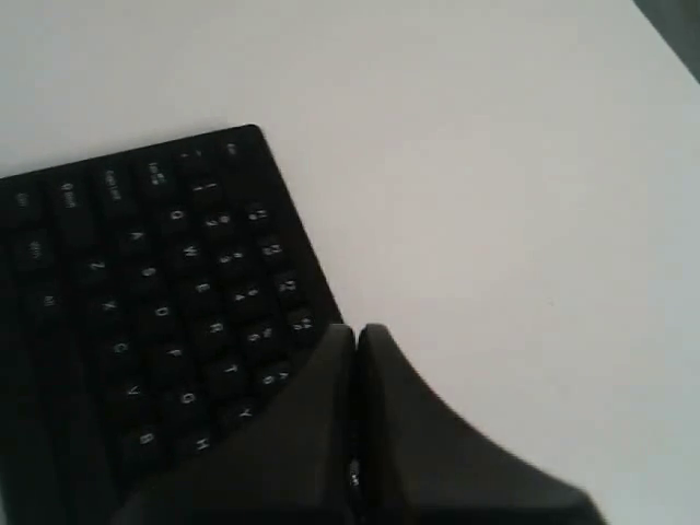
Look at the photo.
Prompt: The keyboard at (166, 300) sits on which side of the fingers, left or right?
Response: left

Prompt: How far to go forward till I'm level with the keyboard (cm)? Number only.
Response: 11.1

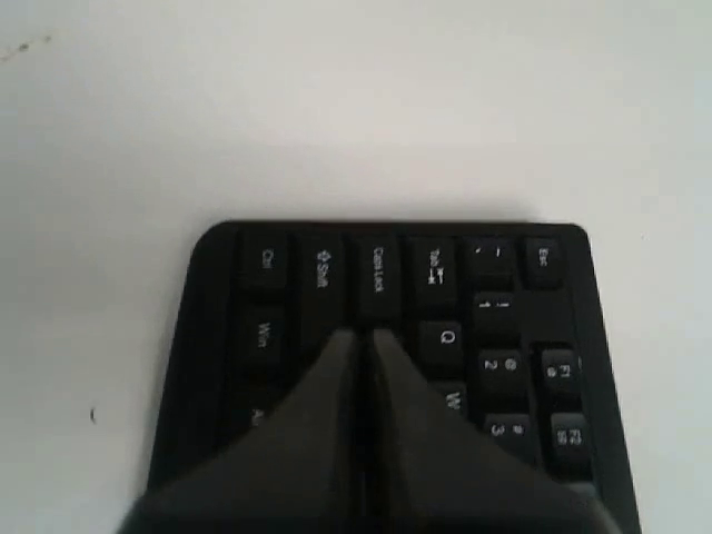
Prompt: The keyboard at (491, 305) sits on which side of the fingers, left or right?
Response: right

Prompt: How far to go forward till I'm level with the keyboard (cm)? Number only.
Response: 6.2

